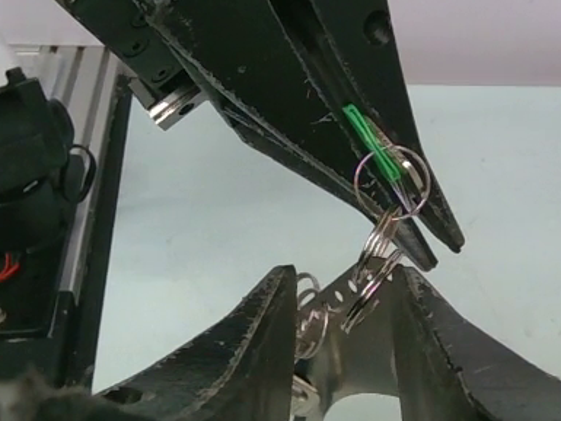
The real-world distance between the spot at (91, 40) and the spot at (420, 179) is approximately 67.5 cm.
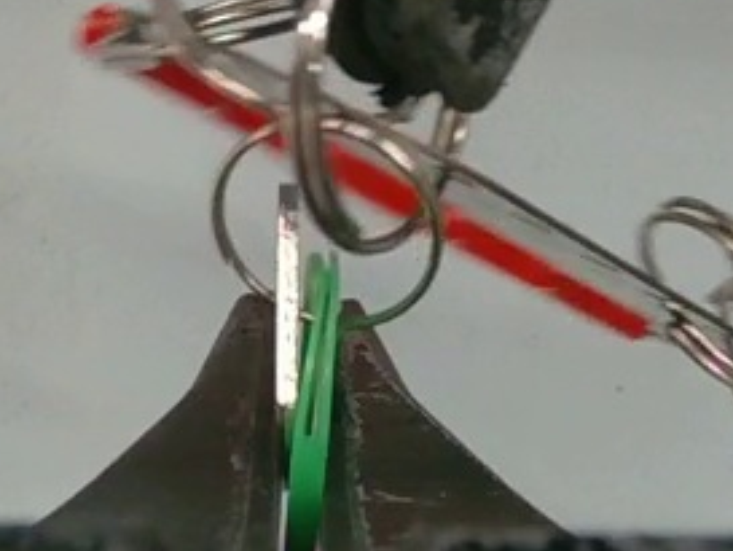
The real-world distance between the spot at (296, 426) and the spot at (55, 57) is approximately 44.3 cm.
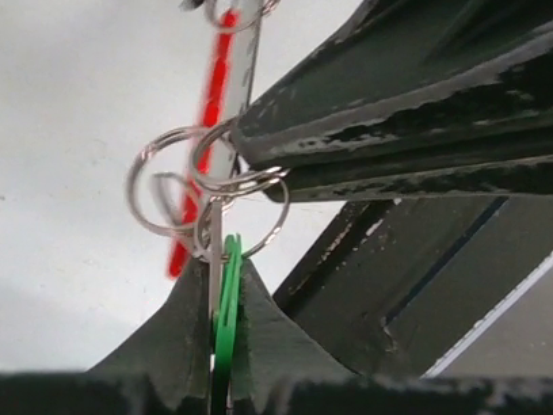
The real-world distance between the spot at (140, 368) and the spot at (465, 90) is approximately 5.6 cm.
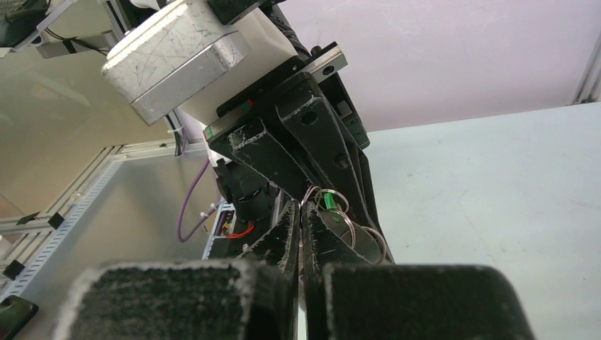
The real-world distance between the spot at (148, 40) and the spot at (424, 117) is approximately 79.2 cm.
